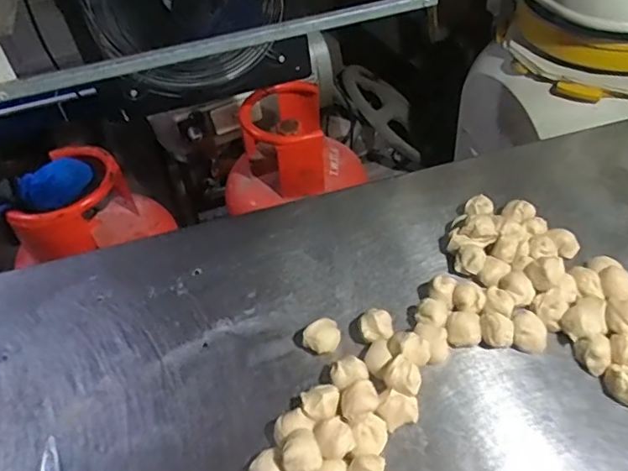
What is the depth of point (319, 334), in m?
0.69
